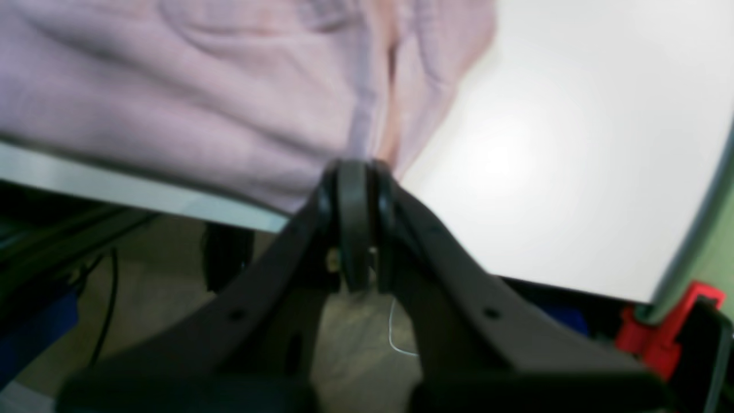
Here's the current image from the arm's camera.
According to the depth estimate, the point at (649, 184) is 14 centimeters from the camera.
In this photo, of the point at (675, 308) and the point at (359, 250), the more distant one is the point at (675, 308).
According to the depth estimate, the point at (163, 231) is 85 centimeters from the camera.
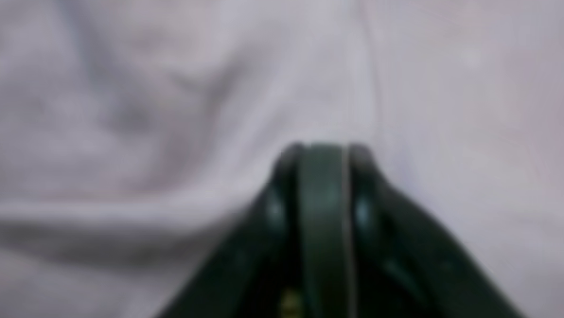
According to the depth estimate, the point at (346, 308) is 9 centimeters from the camera.
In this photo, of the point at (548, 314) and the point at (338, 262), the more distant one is the point at (548, 314).
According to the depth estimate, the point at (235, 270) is 8 centimeters from the camera.
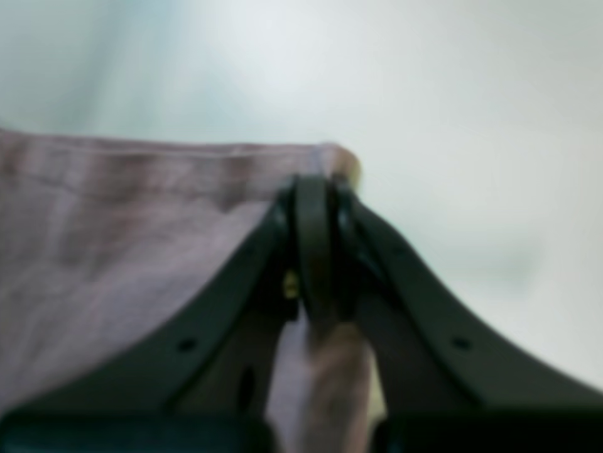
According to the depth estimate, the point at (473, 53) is 10 centimeters from the camera.
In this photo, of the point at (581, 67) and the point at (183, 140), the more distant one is the point at (183, 140).
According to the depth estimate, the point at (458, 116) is 10 centimeters from the camera.
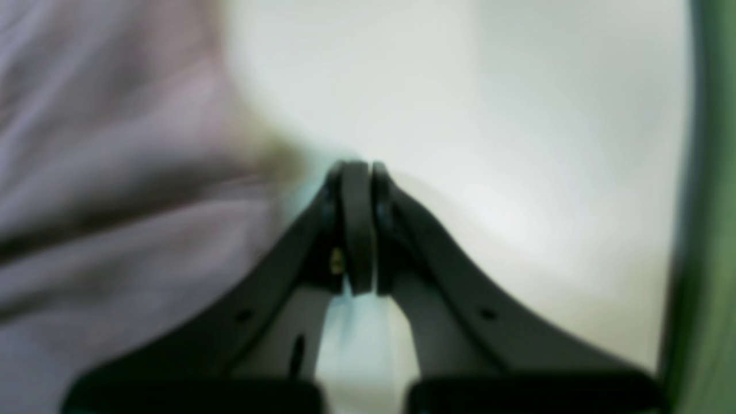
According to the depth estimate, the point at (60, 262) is 11 centimeters from the camera.
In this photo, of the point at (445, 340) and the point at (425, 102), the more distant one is the point at (425, 102).
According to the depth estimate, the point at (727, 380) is 14 centimeters from the camera.
